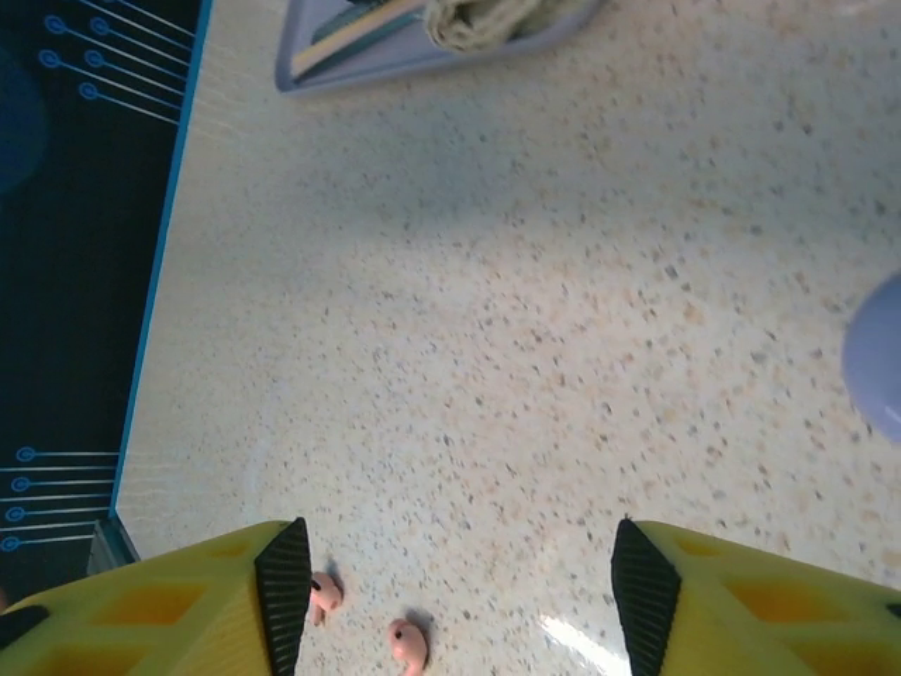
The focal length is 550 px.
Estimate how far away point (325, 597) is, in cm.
29.4
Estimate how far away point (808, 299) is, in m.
0.155
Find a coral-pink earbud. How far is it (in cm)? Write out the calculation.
Pixel: (404, 637)
Opposite edges: (392, 647), (427, 647)
Apparent size = 427 - 392 = 35 px
True size ≈ 1.6 cm
Depth = focal length × true size / apparent size = 550 × 1.6 / 35 = 25.1 cm
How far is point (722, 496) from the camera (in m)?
0.165
